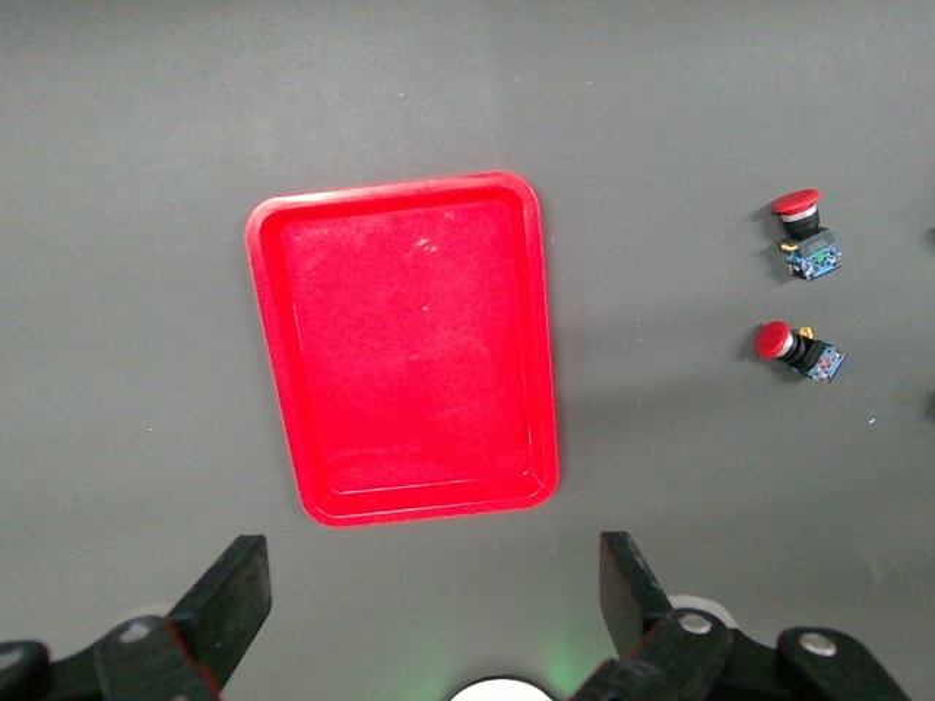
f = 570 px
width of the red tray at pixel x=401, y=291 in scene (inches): 10
